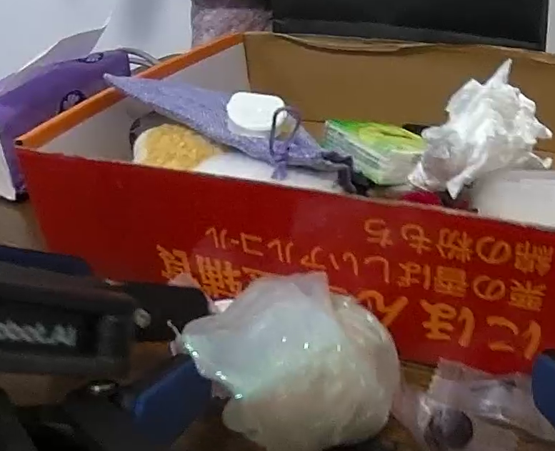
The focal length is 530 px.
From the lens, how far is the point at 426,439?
16.1 centimetres

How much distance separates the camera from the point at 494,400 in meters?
0.166

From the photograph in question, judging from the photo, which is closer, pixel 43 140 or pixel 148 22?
pixel 43 140

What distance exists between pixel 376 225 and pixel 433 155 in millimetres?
62

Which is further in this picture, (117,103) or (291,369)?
(117,103)

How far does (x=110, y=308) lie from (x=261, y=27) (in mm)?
498

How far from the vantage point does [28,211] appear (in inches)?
13.50

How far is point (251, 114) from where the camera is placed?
24.6 centimetres

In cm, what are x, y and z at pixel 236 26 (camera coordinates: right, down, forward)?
(-5.0, -21.4, 55.2)

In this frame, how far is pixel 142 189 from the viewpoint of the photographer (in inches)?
8.12

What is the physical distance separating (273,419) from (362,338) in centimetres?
3.0

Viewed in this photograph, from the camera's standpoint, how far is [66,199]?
0.237 metres

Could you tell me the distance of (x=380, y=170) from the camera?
0.861ft

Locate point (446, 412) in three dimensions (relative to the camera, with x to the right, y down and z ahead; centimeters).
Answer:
(5.5, 6.3, 16.4)

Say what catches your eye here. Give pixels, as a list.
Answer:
- small clear packet (465, 420)

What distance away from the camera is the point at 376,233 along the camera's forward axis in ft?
0.549

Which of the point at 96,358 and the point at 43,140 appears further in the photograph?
the point at 43,140

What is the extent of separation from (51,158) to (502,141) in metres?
0.199
